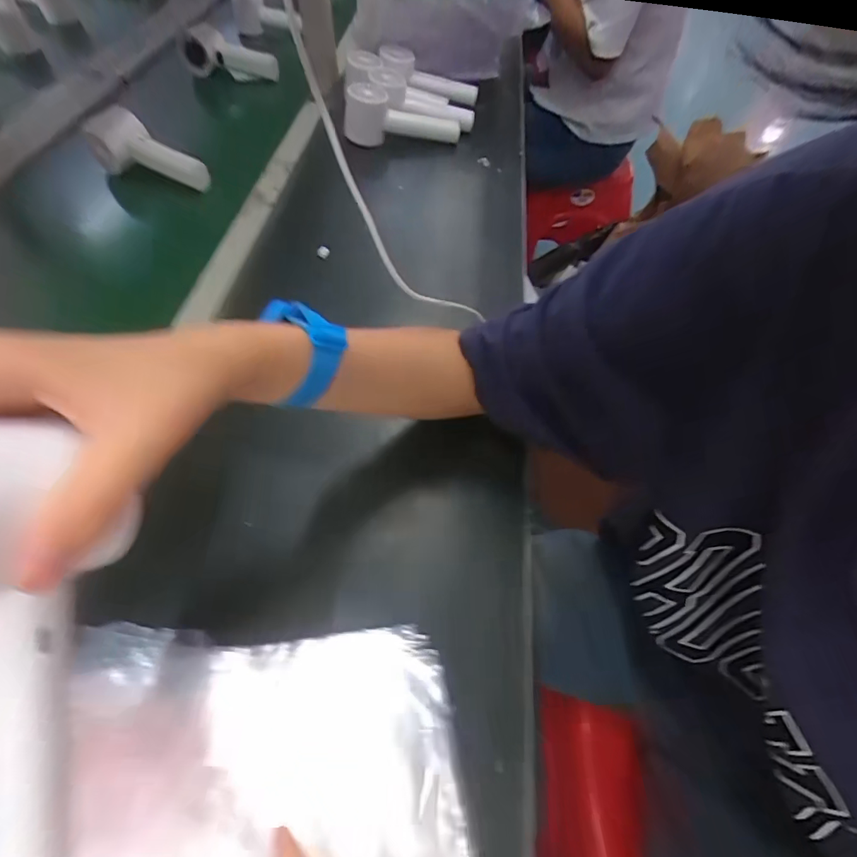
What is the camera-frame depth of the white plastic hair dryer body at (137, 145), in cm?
58.6
